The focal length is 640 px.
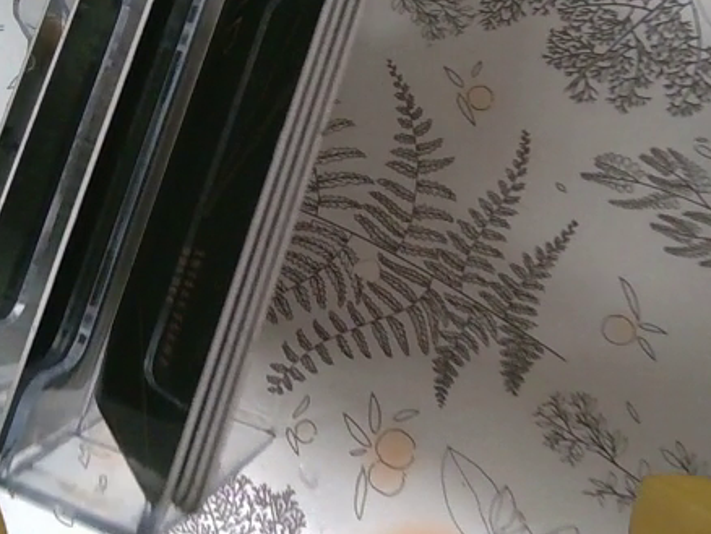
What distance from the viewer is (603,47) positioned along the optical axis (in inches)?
7.17

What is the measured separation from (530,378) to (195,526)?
99 millimetres

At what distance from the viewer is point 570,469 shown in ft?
0.551

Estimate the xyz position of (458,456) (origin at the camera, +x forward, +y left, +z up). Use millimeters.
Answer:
(169, -27, -50)

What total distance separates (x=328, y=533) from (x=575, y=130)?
12.9 cm

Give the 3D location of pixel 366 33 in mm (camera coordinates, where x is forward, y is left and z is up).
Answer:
(185, -3, 68)

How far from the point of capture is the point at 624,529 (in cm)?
16.6

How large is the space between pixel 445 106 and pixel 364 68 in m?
0.026

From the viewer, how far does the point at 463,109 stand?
0.595 feet

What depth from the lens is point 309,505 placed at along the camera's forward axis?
0.169 m

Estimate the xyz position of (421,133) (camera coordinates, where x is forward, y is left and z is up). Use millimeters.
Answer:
(181, -18, 38)

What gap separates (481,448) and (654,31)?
4.92 inches

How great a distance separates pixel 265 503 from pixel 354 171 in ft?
0.311

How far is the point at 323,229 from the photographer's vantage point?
0.586 feet

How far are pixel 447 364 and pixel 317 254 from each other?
0.046 metres

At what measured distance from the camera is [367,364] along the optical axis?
173 millimetres

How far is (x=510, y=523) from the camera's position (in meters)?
0.167

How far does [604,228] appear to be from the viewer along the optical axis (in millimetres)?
176
